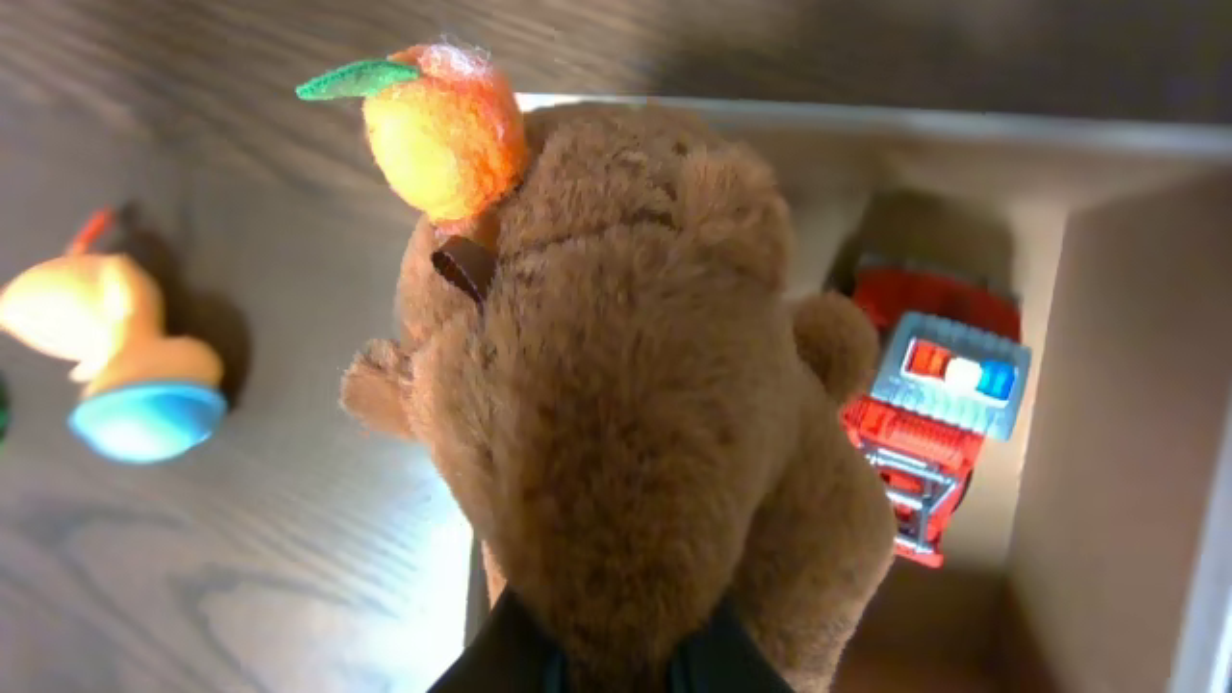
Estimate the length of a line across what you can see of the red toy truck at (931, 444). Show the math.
Real span ≈ 9.2 cm
Edge pixels: (922, 562), (945, 274)
Span in pixels = √((945 - 922)² + (562 - 274)²) = 289 px
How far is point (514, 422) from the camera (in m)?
0.074
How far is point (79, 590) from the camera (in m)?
0.332
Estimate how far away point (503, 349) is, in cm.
7.6
